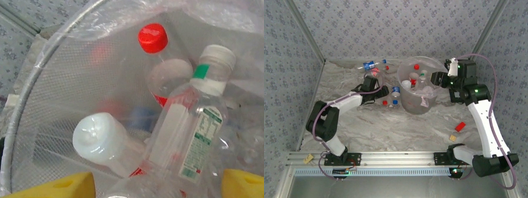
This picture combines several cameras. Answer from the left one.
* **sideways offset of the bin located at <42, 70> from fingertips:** Left by 12.0 cm.
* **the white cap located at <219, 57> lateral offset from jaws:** Right by 7.0 cm.
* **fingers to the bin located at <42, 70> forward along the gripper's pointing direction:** 16.2 cm.
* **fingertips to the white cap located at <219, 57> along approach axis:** 18.1 cm.
